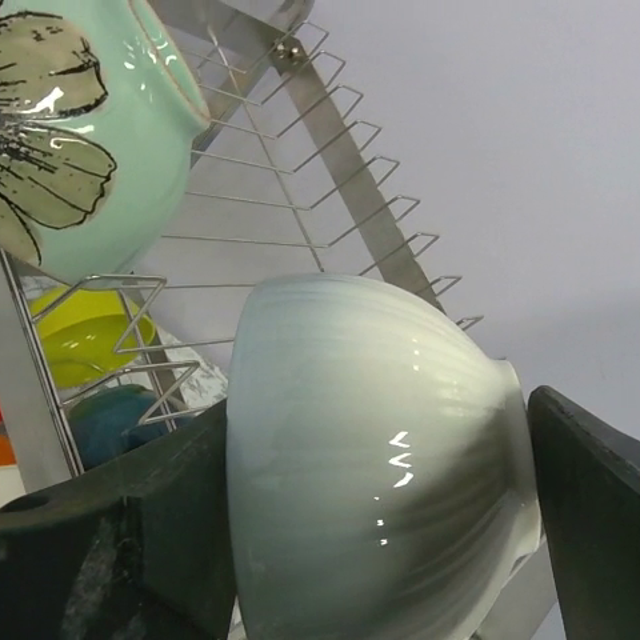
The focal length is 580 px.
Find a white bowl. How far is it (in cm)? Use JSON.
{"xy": [383, 506], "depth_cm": 11.7}
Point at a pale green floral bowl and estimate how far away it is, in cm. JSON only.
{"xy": [34, 99], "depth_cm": 15.4}
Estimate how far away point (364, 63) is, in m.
0.455
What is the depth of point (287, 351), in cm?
12.2
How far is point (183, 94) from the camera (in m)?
0.186
